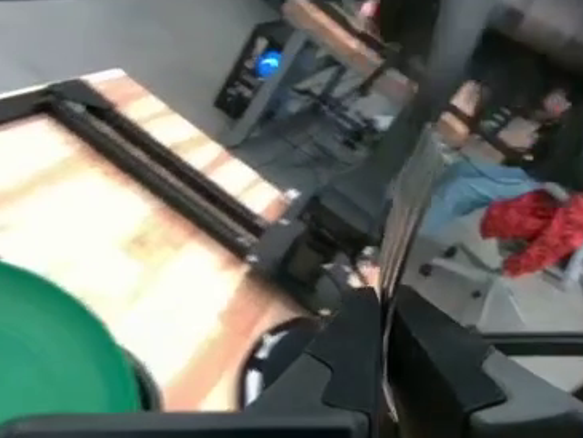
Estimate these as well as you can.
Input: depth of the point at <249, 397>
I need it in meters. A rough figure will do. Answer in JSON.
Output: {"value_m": 0.49}
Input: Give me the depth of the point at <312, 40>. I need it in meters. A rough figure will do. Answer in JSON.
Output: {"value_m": 2.03}
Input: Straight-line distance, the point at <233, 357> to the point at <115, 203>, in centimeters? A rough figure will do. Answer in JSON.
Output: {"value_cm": 22}
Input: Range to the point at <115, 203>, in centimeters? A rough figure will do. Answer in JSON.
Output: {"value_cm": 60}
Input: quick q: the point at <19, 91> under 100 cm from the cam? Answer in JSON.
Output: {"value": true}
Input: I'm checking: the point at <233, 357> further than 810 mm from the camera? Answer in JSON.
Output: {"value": false}
